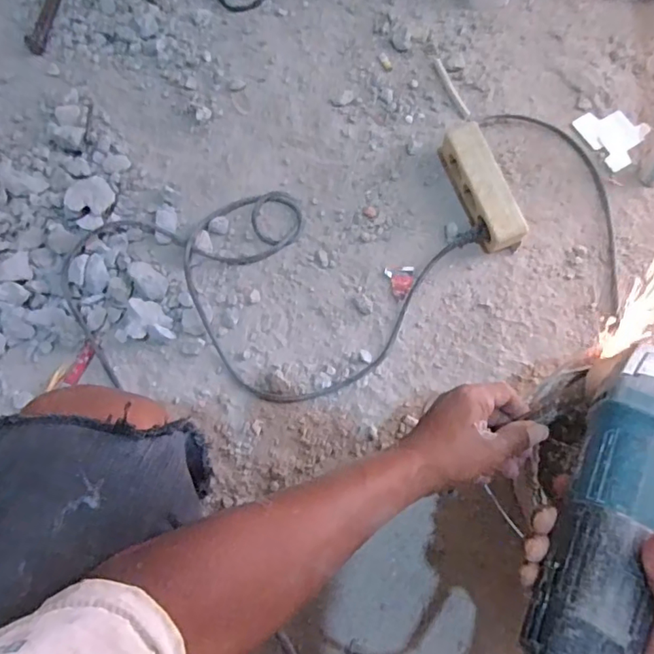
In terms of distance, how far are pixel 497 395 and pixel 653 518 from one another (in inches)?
5.50

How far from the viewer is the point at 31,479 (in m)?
0.27

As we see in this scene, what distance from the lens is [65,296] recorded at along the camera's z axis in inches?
23.93

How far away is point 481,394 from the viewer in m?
0.43

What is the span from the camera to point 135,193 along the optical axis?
670 millimetres

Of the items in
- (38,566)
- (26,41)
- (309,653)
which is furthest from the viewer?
(26,41)

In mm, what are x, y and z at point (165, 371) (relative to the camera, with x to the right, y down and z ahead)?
(-193, 53, 622)

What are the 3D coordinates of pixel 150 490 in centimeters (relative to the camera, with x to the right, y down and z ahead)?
(-9.9, 9.1, 29.6)

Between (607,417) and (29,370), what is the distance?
0.61m

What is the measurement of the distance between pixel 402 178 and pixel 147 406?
492 mm

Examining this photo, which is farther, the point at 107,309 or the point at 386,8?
the point at 386,8

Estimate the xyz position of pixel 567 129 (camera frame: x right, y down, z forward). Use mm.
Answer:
(336, -275, 717)

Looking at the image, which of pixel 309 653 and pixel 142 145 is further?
pixel 142 145

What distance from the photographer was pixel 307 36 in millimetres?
735

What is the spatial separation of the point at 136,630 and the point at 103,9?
0.80 metres

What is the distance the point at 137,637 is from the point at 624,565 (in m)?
0.27

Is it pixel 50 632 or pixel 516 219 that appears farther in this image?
pixel 516 219

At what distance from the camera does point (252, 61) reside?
725 millimetres

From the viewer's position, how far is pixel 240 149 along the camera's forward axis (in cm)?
69.5

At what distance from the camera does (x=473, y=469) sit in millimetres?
401

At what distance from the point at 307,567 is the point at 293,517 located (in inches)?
1.09

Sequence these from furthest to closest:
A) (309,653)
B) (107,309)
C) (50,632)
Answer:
(107,309), (309,653), (50,632)

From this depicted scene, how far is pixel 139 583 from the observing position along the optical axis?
0.827 ft
